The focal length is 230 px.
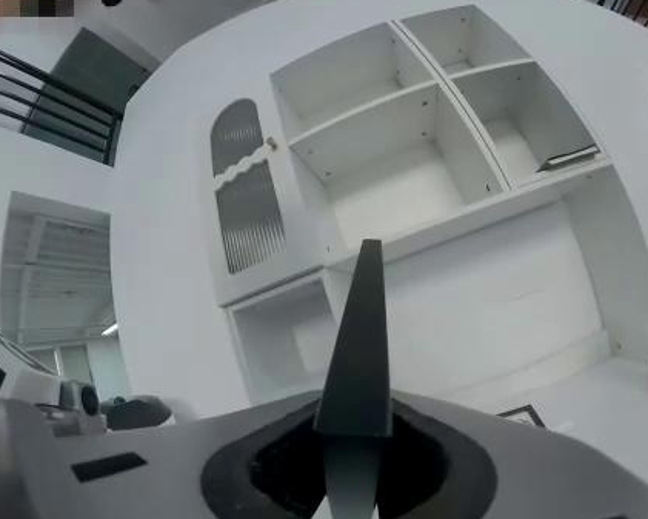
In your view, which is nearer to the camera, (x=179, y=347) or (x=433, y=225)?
(x=433, y=225)

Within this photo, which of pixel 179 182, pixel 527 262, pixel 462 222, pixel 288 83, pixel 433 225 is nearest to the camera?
pixel 433 225

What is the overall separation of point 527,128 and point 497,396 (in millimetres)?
805

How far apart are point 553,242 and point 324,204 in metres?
0.68

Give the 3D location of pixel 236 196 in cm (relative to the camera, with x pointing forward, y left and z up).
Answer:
(58.4, 22.6, 16.2)

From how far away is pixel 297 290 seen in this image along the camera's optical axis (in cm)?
54.5

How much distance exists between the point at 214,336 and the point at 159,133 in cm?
143.4

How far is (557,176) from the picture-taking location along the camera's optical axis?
308 millimetres

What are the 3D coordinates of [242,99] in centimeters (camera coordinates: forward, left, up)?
(63.1, 25.9, 48.5)

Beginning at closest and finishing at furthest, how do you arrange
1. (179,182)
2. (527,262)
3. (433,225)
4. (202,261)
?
(433,225) → (527,262) → (202,261) → (179,182)

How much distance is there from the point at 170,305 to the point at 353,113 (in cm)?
114.2

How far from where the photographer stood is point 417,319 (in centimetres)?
60.5

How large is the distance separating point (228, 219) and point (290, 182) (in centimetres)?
19.3

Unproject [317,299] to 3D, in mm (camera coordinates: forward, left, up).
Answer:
(728, 21, -126)

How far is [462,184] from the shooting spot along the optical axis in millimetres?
552

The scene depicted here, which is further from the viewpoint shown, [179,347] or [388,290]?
[179,347]

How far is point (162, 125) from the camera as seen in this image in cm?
136.5

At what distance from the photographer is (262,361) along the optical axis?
576 mm

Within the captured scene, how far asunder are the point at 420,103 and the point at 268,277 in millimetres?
556

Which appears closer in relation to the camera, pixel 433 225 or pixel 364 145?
pixel 433 225

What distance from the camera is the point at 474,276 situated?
558mm

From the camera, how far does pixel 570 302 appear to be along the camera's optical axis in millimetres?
433

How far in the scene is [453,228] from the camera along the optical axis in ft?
1.55
